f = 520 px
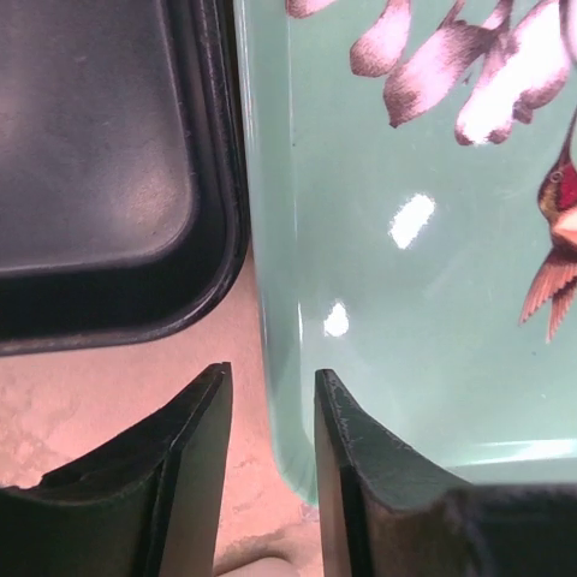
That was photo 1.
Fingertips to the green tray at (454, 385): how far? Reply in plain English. Distance is 8 cm.
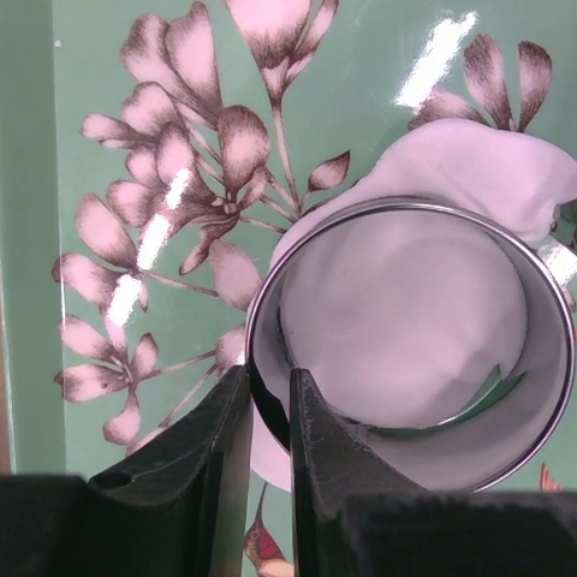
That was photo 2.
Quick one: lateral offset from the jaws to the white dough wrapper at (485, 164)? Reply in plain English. Best guess: 6 cm to the right.
